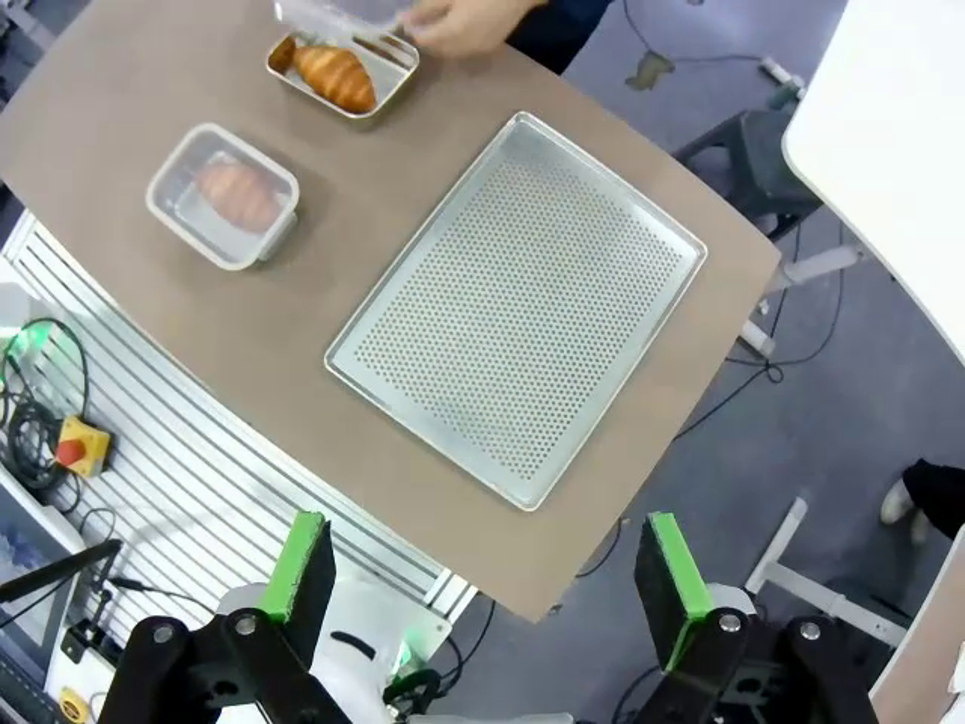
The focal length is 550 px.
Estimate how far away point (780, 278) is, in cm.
115.7
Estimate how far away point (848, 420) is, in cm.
162.8
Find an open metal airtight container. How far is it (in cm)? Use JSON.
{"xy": [379, 71], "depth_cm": 64.3}
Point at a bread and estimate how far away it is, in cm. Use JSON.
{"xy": [335, 74], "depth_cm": 59.6}
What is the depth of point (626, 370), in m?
0.645
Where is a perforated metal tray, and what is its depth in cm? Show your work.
Location: (516, 306)
Edges: (417, 233), (625, 383)
Size in the image = √((625 - 417)² + (383 - 233)²) = 256 px
Physical size ≈ 30.8 cm
Distance from the camera = focal length × physical size / size in the image = 550 × 30.8 / 256 = 66.2 cm
